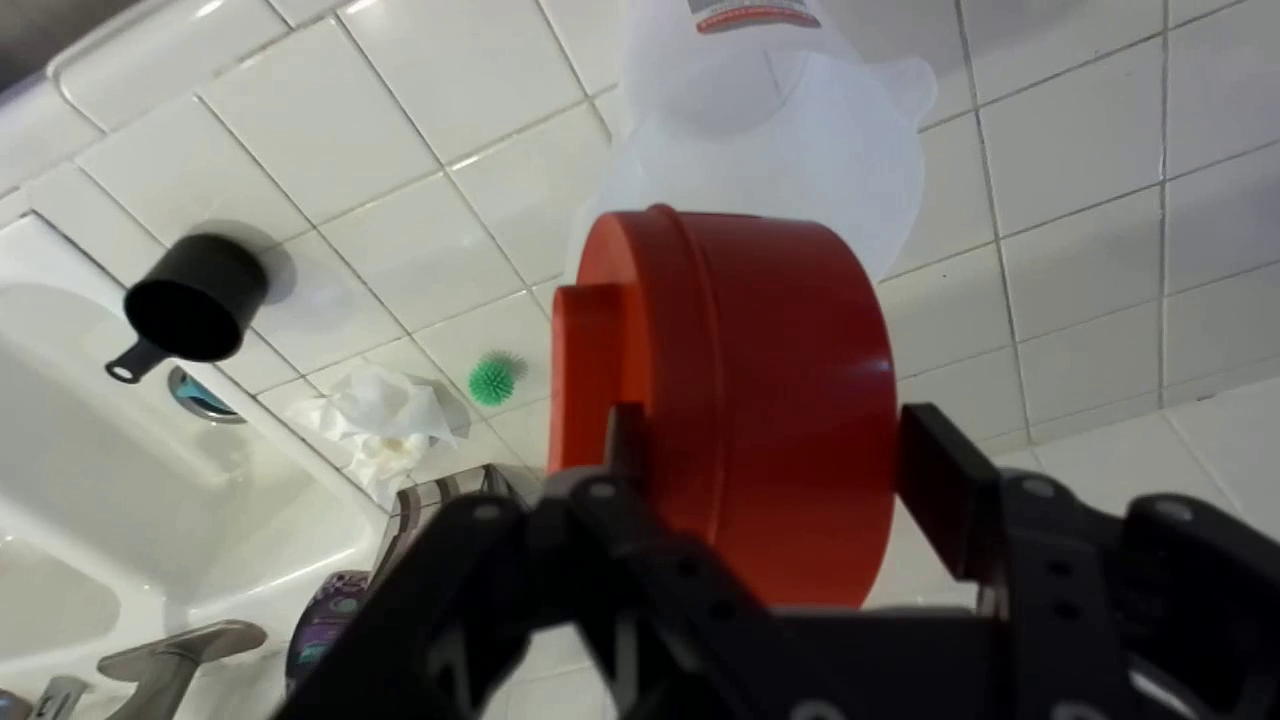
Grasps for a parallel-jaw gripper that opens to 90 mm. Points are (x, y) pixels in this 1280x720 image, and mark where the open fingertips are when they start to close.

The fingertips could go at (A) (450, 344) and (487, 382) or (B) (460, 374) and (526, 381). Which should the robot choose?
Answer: B

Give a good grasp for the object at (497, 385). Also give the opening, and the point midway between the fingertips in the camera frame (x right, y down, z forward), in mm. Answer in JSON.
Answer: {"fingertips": [[459, 390], [527, 356]], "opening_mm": 74, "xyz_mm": [-126, 11, 619]}

